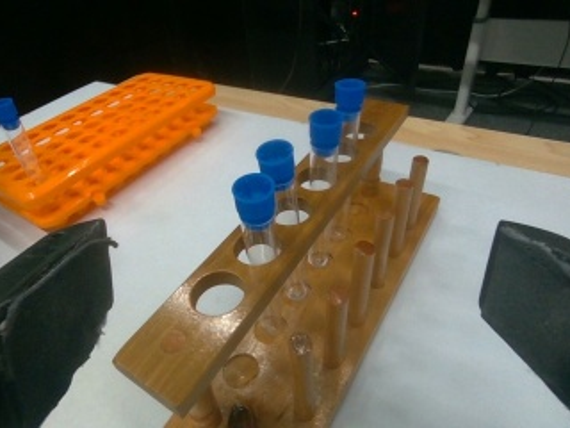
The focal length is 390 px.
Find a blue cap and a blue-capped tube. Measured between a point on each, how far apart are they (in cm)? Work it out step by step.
Blue cap: at (255, 184), depth ≈ 15.2 cm
Blue-capped tube: at (2, 109), depth ≈ 27.6 cm
Difference in the image plane ≈ 19.2 cm
Depth difference = 27.6 - 15.2 = 12.4 cm
Distance = √(difference in the image plane² + depth difference²) = √(19.2² + 12.4²) = 22.9 cm
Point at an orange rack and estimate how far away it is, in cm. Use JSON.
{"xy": [97, 145], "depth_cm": 36.7}
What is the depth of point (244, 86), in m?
1.610
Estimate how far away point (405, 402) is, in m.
0.200
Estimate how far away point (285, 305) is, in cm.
23.7
